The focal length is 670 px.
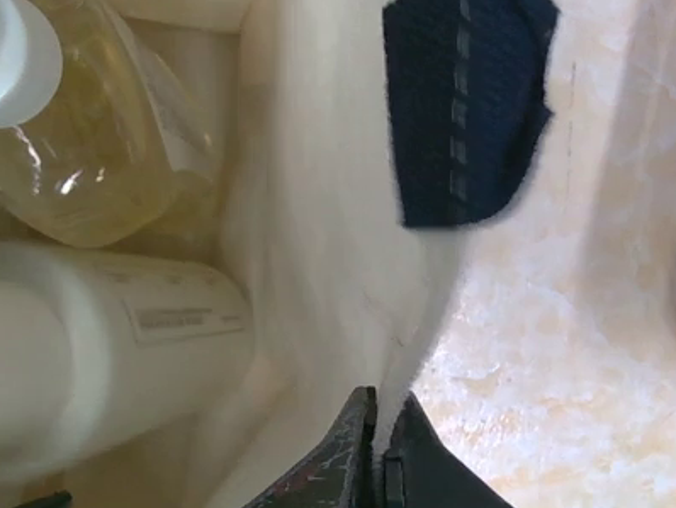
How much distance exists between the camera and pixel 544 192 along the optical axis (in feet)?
1.08

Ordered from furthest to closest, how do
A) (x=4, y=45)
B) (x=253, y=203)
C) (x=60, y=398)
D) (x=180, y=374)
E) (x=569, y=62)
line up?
(x=569, y=62)
(x=253, y=203)
(x=180, y=374)
(x=60, y=398)
(x=4, y=45)

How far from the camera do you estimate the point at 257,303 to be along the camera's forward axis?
0.29m

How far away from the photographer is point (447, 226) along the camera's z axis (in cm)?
9.5

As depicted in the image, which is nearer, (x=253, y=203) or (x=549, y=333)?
(x=253, y=203)

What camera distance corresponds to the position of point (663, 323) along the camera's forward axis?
0.34 meters

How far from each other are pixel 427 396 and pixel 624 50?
0.20 metres

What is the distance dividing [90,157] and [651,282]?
0.28 metres

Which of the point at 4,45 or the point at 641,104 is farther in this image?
the point at 641,104

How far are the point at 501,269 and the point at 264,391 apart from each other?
0.13 metres

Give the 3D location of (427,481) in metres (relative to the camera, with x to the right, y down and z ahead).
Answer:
(0.012, 0.032, 0.090)

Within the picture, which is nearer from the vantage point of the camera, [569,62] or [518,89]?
[518,89]

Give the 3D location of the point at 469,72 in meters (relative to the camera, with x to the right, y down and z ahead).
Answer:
(0.017, -0.024, 0.088)

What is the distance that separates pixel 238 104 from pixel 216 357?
4.48 inches

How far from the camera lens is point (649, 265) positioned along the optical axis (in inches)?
13.12

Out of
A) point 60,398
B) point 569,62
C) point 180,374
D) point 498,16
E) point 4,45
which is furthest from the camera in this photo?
point 569,62

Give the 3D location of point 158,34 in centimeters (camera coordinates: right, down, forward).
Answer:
(-7.2, -8.9, 28.6)

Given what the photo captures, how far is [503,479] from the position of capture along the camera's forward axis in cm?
33.7

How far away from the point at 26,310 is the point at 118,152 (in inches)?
1.85

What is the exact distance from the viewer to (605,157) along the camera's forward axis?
1.082 ft

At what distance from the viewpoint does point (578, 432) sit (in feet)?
1.10

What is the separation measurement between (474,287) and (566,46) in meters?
0.13

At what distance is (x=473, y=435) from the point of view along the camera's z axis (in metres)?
0.34
